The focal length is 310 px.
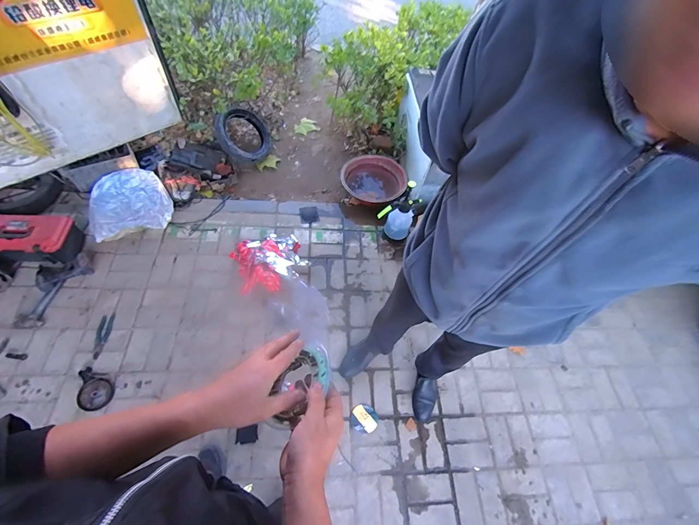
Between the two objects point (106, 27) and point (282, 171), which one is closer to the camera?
point (106, 27)

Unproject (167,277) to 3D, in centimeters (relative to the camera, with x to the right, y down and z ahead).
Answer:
(-89.6, 7.4, 152.3)

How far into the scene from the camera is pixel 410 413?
130.5 cm

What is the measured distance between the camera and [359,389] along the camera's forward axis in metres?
1.347

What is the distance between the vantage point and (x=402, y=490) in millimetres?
1182

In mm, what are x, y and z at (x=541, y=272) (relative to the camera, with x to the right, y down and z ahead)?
(269, 14, 433)

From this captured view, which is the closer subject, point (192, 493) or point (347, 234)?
point (192, 493)

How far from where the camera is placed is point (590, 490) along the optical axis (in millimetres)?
1214

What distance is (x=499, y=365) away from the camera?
1.446 m

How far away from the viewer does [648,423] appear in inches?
53.05

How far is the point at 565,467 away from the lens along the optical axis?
1.253m

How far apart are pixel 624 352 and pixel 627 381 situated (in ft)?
0.451

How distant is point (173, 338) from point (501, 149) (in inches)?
59.41

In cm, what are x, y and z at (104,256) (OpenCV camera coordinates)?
(-121.7, -2.8, 153.7)

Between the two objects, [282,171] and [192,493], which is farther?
[282,171]

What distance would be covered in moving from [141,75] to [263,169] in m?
0.748

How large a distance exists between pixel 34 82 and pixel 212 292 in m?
1.030

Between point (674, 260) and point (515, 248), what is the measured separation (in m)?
0.157

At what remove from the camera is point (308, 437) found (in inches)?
14.73

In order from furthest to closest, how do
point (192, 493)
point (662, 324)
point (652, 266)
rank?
point (662, 324) > point (652, 266) > point (192, 493)

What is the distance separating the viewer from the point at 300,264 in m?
1.586

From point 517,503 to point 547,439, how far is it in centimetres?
29.1

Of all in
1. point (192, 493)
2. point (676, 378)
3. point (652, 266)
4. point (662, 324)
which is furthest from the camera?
point (662, 324)
